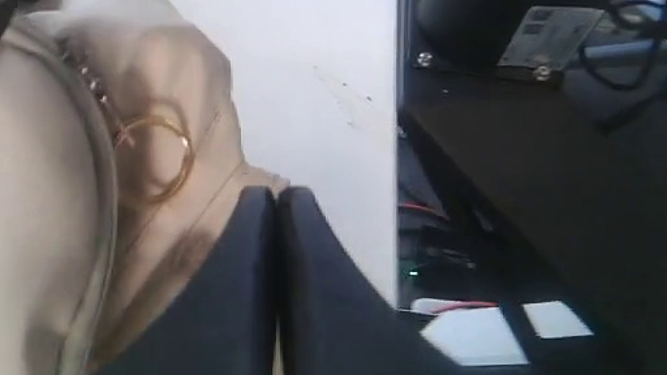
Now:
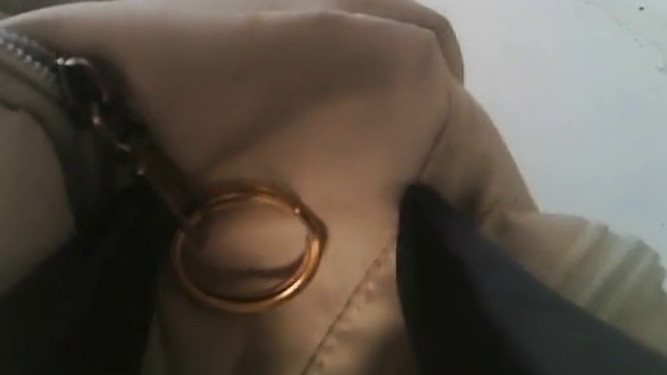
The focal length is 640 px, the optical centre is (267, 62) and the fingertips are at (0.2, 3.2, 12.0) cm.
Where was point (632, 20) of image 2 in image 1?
[338, 90]
